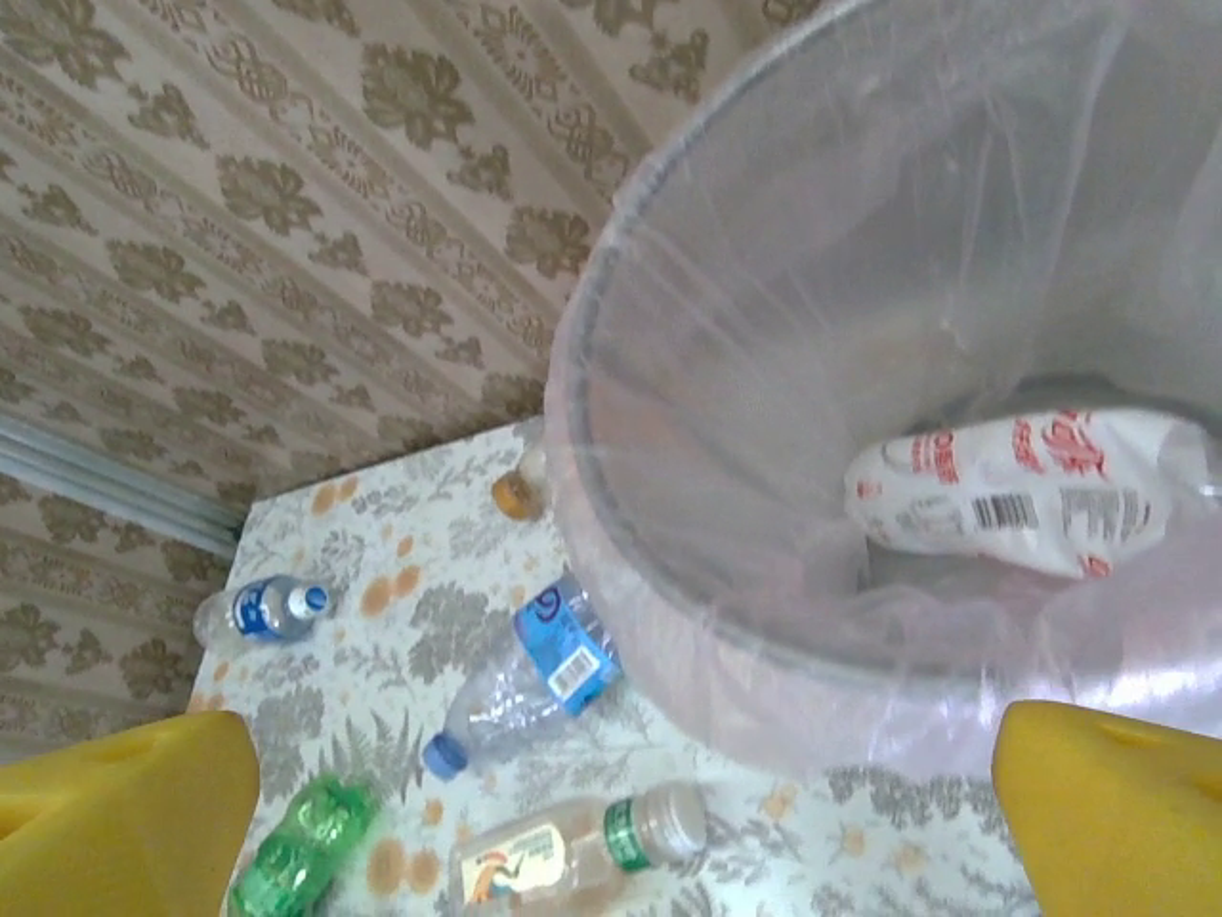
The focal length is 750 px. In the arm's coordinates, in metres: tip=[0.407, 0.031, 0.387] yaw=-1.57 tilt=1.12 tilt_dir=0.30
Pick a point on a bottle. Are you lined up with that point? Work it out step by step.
Bottle: at (554, 660)
Going straight down, the gripper lands at: (1033, 893)
Offset right in the picture: about -0.251 m
Offset up in the picture: about 0.151 m
Picture right, in the arm's axes = (cos(yaw), sin(yaw)) = (cos(-1.57), sin(-1.57)) = (0.001, -1.000)
Picture up, in the arm's axes = (-sin(yaw), cos(yaw)) = (1.000, 0.001)
Move = offset right * picture right + offset up * picture up = -0.251 * (0.001, -1.000) + 0.151 * (1.000, 0.001) = (0.151, 0.251) m
Target = tip + move = (0.407, 0.031) + (0.151, 0.251) = (0.558, 0.282) m
Distance to move = sqrt(0.151^2 + 0.251^2) = 0.293 m
Lined up (within 0.02 m)? 0.293 >= 0.02, so no
